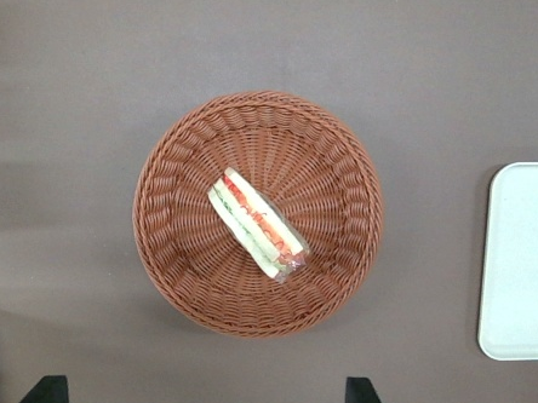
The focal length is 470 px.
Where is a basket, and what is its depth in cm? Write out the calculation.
Location: (286, 145)
Edge pixels: (133, 214), (382, 214)
Span in pixels = 382 - 133 = 249 px
True span ≈ 29.1 cm
Distance from the camera = focal length * true span / span in pixels = 470 * 29.1 / 249 = 54.9 cm
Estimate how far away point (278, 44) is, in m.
0.57
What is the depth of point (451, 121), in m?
0.59
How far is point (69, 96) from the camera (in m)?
0.58
